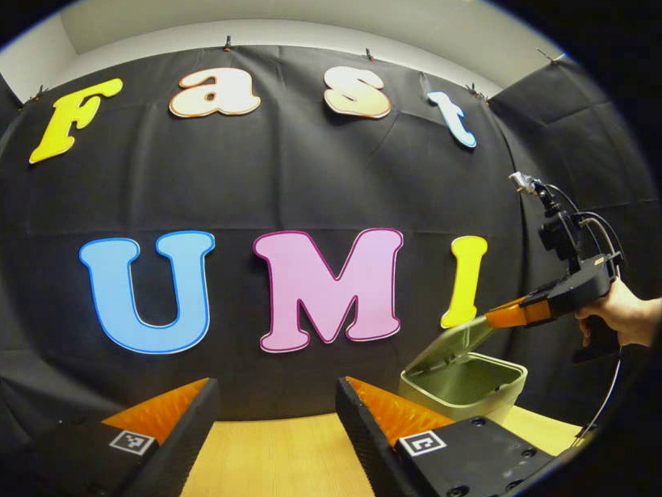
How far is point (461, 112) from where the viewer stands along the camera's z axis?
2.401 feet

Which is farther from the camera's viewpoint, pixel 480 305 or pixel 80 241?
pixel 480 305

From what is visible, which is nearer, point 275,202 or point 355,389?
point 355,389

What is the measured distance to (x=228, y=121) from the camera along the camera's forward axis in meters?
0.502

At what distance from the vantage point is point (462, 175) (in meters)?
0.687

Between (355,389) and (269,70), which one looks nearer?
(355,389)

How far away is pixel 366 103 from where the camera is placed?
0.613m

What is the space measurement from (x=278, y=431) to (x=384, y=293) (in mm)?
495

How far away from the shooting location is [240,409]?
0.514 metres

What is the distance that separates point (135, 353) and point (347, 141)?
30.22 inches

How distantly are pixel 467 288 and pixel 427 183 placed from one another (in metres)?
0.342

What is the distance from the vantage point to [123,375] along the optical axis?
408mm

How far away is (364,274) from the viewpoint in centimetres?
57.7

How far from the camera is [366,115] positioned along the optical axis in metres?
0.608

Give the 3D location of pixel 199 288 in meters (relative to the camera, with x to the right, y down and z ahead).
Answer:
(-0.260, 0.091, 0.463)

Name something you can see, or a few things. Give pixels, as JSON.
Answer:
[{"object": "wooden table", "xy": [275, 469]}, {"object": "pale green bin", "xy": [472, 388]}]

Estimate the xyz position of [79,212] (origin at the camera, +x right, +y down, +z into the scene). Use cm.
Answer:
(-55.7, -11.1, 37.5)

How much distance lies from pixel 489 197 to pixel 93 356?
1.248m
